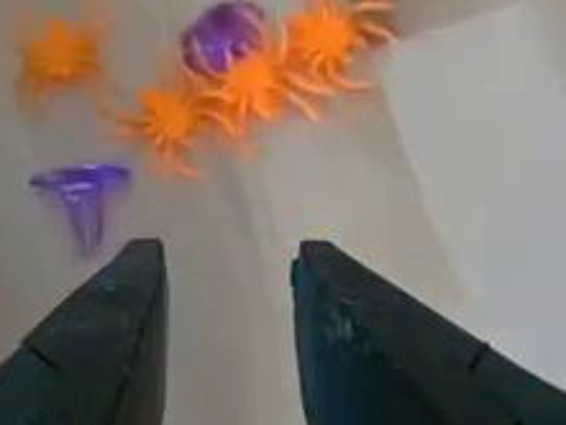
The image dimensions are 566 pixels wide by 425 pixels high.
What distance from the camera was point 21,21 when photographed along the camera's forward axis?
0.206 meters

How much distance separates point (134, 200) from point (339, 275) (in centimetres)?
11.5

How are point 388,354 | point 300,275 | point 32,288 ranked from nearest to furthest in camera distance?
point 388,354 → point 300,275 → point 32,288

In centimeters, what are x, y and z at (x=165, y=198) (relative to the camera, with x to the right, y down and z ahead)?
(-2.9, -0.4, 20.2)

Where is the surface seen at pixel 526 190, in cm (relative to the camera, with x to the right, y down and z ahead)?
(5.7, -0.6, 21.0)

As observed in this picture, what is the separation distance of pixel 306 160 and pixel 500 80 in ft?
0.173

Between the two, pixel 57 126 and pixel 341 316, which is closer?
pixel 341 316

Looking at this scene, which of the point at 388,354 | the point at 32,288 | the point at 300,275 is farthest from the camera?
the point at 32,288

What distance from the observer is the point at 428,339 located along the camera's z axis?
0.080 m

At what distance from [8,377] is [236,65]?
149mm

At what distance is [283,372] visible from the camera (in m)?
0.198

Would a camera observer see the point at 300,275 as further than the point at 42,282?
No

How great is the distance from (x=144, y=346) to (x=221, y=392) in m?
0.122

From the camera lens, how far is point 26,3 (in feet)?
0.677

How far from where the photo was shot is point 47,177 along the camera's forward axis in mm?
200

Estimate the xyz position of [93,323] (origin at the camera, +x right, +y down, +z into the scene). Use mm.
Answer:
(-18, 11, 78)

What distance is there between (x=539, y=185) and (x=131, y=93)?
0.102m

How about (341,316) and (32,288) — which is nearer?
(341,316)

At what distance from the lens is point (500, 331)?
20.4 cm

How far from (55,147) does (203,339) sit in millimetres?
59

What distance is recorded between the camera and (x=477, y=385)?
0.073 meters

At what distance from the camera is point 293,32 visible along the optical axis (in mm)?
210

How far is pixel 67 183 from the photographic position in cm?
20.0
